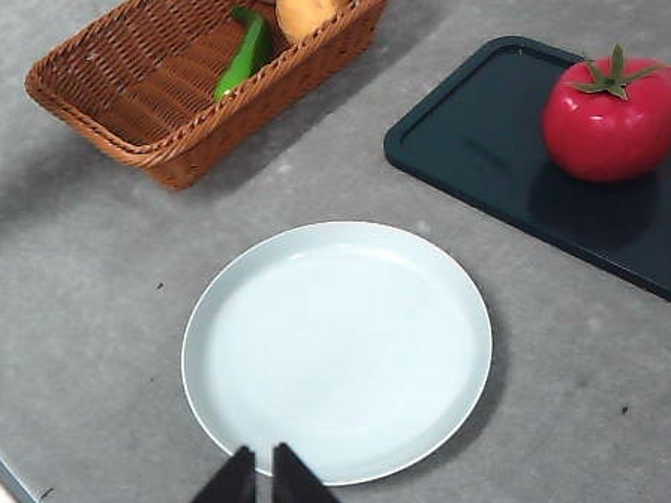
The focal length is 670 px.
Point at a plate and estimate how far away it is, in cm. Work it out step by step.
Location: (220, 398)
Edge pixels: (181, 354), (493, 354)
Size in pixels = 493 - 181 = 312 px
Actual size ≈ 18.4 cm
Distance = focal length × actual size / size in pixels = 670 × 18.4 / 312 = 39.5 cm
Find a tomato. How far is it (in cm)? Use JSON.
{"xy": [611, 114], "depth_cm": 39.8}
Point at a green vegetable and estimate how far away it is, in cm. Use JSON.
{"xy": [246, 51], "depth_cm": 54.5}
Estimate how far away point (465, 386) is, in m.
0.379
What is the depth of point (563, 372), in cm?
37.9
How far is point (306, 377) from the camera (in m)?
0.407
